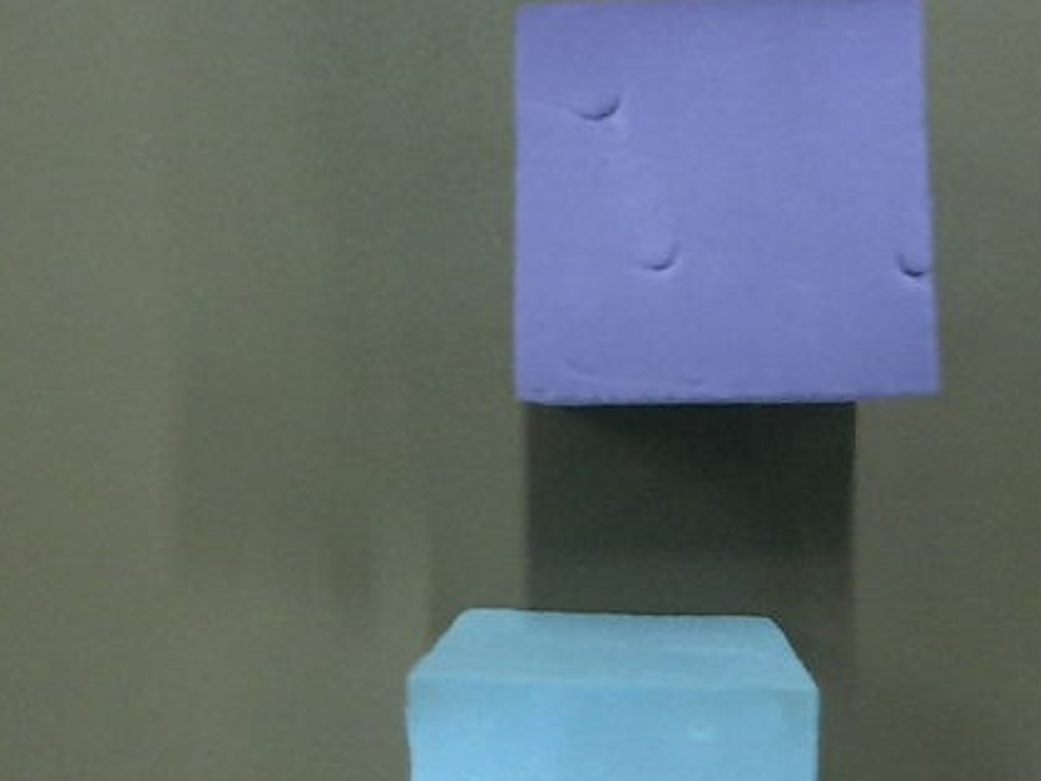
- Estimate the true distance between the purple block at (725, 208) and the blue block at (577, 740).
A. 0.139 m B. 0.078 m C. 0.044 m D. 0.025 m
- B. 0.078 m
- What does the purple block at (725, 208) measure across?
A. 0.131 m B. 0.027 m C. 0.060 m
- C. 0.060 m
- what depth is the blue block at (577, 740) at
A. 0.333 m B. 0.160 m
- B. 0.160 m
